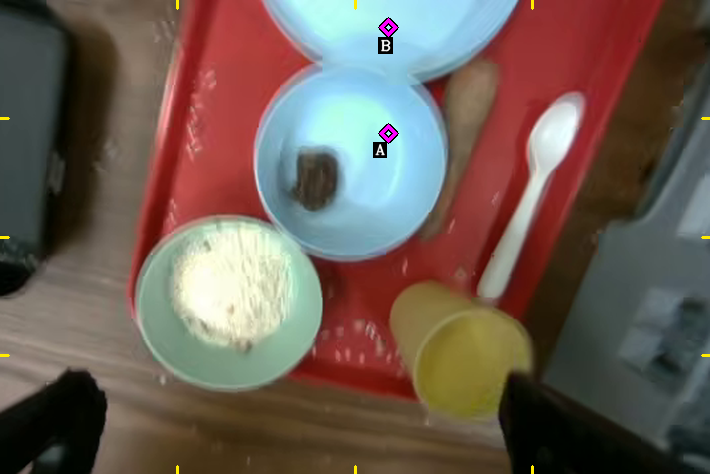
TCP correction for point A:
6 centimeters to the right, 1 centimeter up
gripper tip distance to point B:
27 centimeters
